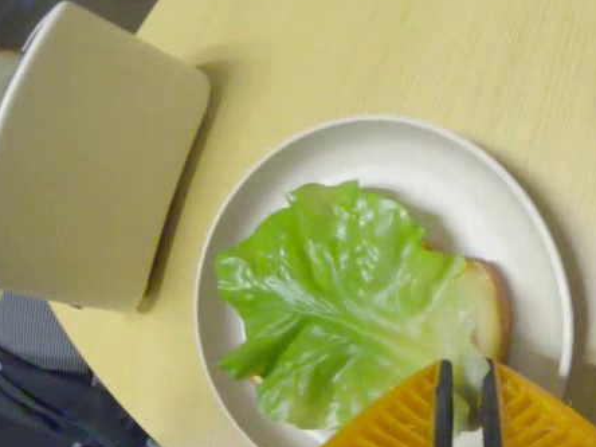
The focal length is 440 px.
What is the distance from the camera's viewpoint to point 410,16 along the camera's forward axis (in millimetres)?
251

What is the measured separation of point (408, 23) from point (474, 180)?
147mm

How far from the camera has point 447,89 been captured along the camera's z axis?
0.22 meters

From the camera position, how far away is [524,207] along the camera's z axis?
0.15m

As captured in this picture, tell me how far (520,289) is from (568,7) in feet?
0.59

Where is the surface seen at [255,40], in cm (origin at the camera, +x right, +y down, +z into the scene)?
(-4.9, -17.5, 35.5)

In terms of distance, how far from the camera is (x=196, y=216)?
13.24 inches

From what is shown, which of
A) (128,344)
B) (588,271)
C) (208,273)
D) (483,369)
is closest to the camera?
(483,369)

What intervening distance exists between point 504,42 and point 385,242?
14.4 cm

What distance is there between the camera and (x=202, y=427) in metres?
0.30

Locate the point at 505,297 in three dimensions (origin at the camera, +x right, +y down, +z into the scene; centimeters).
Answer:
(8.2, 3.6, 16.1)

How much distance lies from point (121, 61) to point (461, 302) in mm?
289

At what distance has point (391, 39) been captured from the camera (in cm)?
25.5

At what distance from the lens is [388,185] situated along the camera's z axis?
21.6 cm

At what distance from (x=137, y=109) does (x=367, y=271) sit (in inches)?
9.09

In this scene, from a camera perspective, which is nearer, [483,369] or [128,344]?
[483,369]

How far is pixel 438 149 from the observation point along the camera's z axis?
18.7cm

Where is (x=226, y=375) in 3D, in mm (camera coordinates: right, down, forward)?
(-51, 102, 254)

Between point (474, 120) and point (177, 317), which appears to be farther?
point (177, 317)

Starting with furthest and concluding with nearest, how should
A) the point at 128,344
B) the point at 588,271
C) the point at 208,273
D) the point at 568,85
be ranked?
the point at 128,344
the point at 208,273
the point at 568,85
the point at 588,271

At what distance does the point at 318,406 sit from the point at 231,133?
0.23m

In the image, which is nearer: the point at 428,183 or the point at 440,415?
the point at 440,415

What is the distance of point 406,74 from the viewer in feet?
0.79
